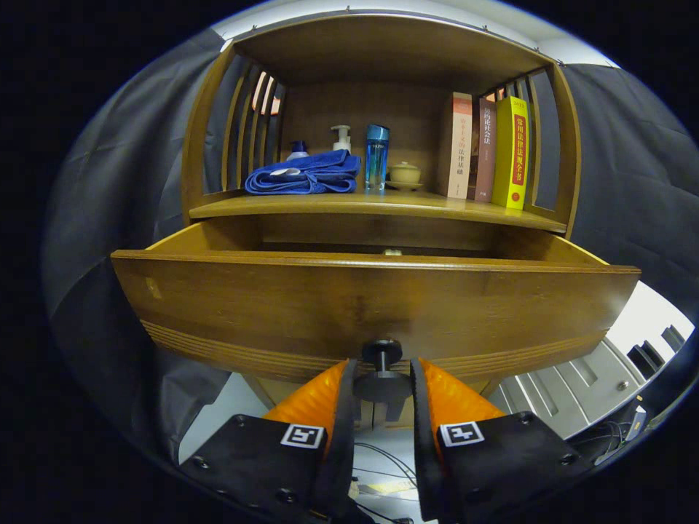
Prompt: The surface at 503,284 is how far from the camera in mm? Number only.
Response: 126

Prompt: Estimate the true distance between the surface at 451,164 and the pump bottle @ 341,137. (Unit: mm) Number only.
Response: 286

Prompt: How far away does the pump bottle @ 341,137 sit from the point where this was shot in mm? Number only.
Response: 517

Prompt: Ranking the surface at 420,303 and the surface at 451,164 by distance from the camera, which comes out farther?
Response: surface at 451,164

Prompt: If I drew a straight line from the surface at 542,268 to the surface at 328,274, how long would it be in mm? Number only.
Response: 139

